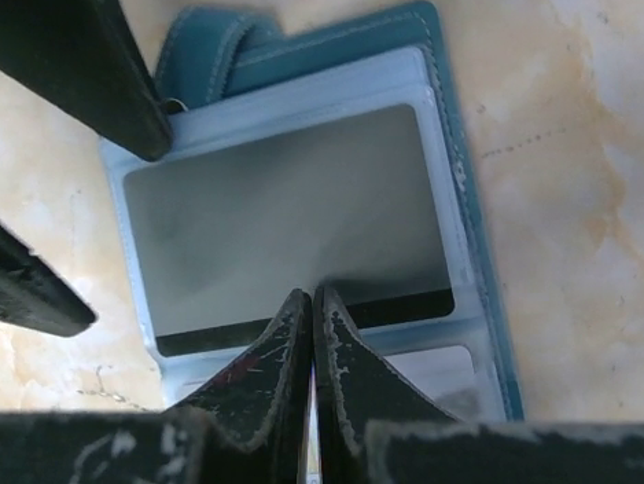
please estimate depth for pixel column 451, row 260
149 millimetres
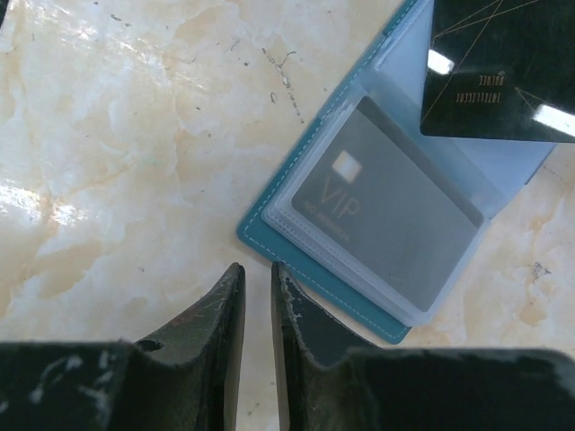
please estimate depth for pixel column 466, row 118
154 millimetres
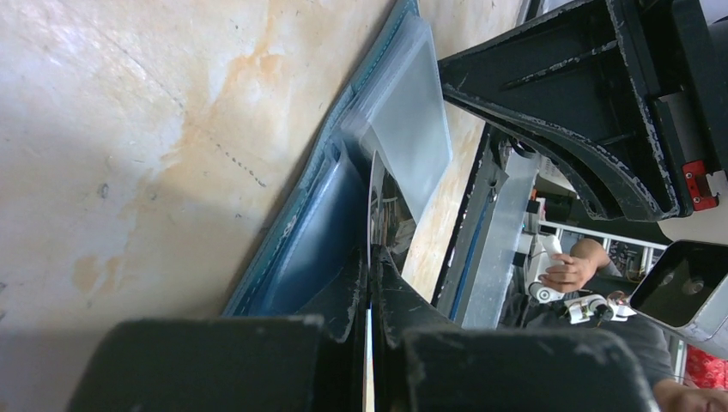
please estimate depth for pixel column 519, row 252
799 millimetres
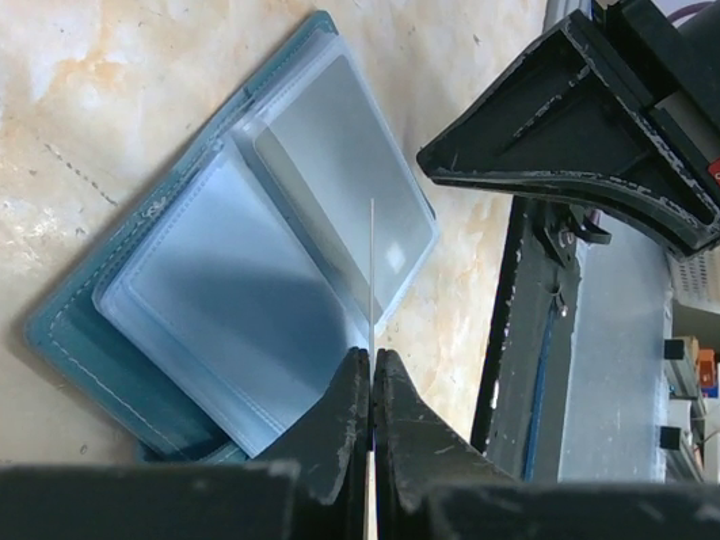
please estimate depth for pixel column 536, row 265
404 millimetres
